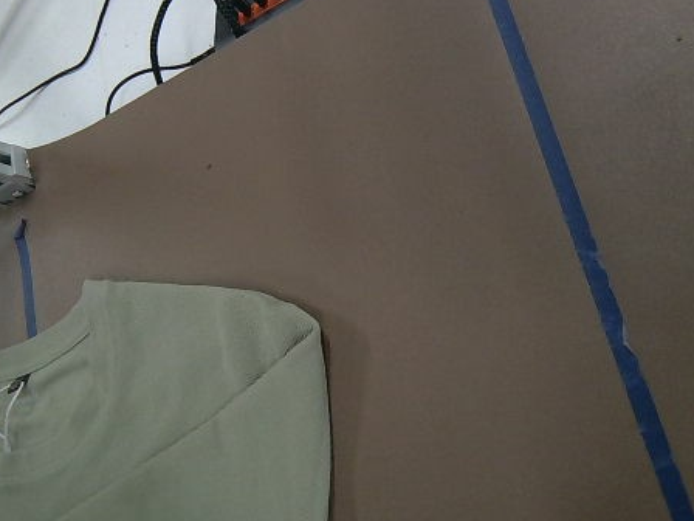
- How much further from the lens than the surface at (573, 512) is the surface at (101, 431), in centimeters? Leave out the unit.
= 15.3
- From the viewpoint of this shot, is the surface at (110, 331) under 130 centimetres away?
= yes
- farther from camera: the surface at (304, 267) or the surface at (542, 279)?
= surface at (304, 267)
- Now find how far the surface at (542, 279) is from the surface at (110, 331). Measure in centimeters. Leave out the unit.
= 30.1
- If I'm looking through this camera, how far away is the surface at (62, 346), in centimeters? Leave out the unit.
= 52.6
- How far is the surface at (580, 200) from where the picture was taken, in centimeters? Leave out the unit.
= 36.2
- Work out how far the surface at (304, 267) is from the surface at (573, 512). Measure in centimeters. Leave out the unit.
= 20.0
